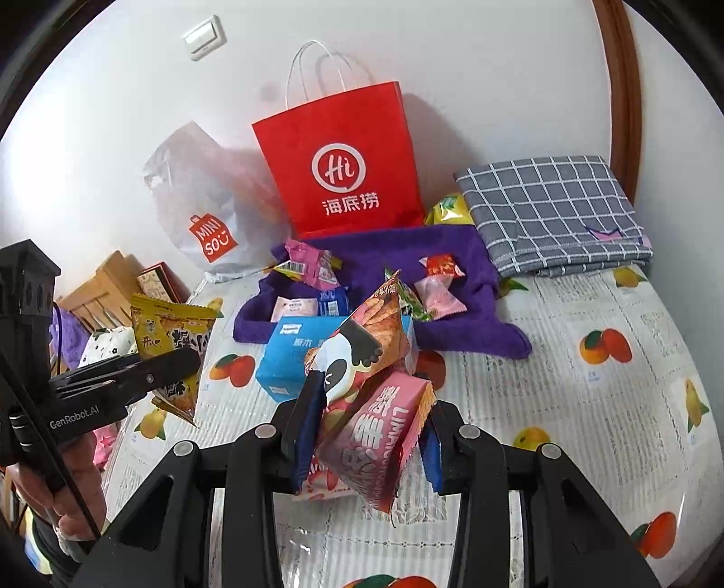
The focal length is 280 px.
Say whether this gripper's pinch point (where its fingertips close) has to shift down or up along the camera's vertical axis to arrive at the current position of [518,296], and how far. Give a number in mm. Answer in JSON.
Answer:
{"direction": "up", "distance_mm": 52}

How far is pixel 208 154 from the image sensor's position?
1.191 ft

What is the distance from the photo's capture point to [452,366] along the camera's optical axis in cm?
28.8

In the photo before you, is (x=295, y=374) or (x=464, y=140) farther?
(x=464, y=140)

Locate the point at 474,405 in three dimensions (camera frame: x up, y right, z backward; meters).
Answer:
(-0.096, 0.105, -0.249)

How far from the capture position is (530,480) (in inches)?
2.43

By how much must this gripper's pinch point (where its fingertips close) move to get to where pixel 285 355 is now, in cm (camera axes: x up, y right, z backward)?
(-1.1, -8.4, -14.5)

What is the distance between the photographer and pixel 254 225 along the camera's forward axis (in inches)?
17.96

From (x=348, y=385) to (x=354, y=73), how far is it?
1.655ft

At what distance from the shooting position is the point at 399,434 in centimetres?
8.2

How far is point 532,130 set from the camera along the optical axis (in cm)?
38.2

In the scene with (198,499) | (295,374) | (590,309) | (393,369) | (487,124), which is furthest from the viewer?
(487,124)

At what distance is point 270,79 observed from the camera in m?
0.360

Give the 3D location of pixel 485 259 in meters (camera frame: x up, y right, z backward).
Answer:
(0.064, 0.157, -0.345)

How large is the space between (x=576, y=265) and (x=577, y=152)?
0.293 meters

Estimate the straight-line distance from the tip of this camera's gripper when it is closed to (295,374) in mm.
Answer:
148

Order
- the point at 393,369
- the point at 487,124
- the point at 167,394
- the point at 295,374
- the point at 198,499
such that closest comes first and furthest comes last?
the point at 198,499 → the point at 393,369 → the point at 167,394 → the point at 295,374 → the point at 487,124

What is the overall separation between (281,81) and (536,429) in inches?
24.77

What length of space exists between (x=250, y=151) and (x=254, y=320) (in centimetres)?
35.7

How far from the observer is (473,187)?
1.381 ft

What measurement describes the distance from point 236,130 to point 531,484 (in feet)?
2.091

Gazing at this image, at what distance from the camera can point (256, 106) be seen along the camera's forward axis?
1.312 feet

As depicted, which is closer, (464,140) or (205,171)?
(205,171)

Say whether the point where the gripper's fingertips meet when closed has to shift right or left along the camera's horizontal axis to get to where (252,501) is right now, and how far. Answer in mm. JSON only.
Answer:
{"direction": "left", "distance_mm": 28}

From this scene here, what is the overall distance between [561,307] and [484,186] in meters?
0.243

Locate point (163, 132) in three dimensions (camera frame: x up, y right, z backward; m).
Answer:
(0.407, -0.470, -0.418)
